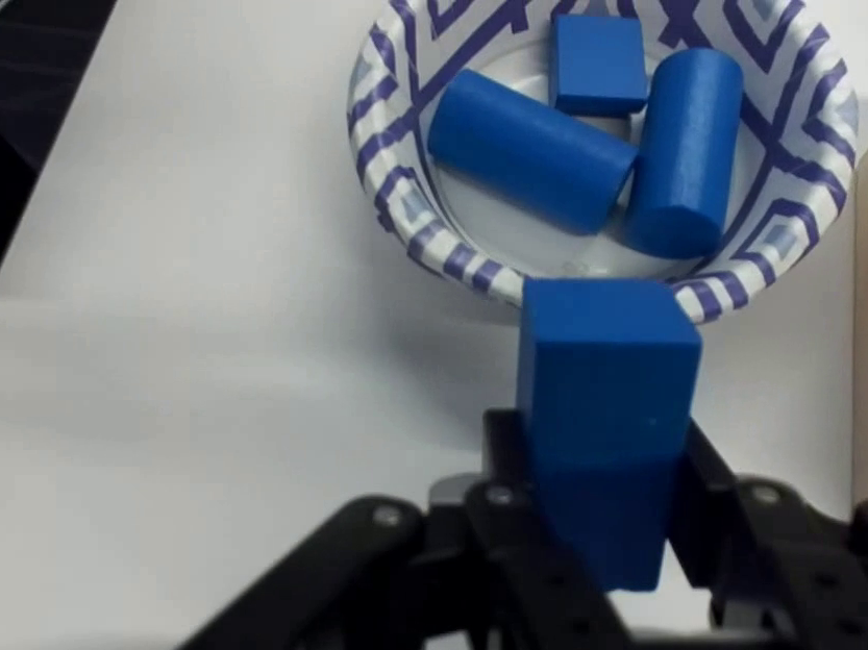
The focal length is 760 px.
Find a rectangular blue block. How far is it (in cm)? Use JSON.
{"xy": [609, 334], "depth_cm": 14.1}
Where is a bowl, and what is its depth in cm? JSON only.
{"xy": [506, 241], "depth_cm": 25.4}
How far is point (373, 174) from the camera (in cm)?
22.1
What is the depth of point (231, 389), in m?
0.24
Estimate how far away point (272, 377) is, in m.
0.24
